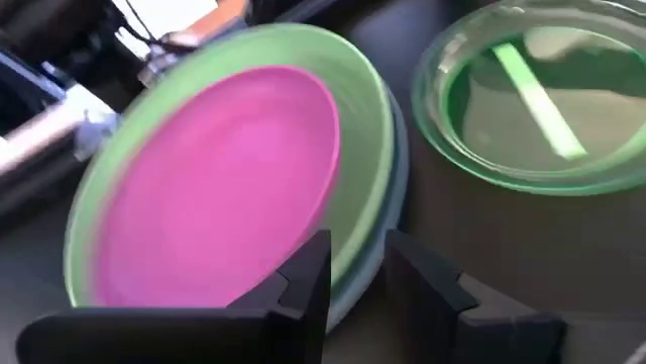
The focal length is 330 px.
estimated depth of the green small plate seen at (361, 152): 19.7 cm
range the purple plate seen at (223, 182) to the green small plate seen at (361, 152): 11.2 cm
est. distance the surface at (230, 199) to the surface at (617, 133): 24.0 cm
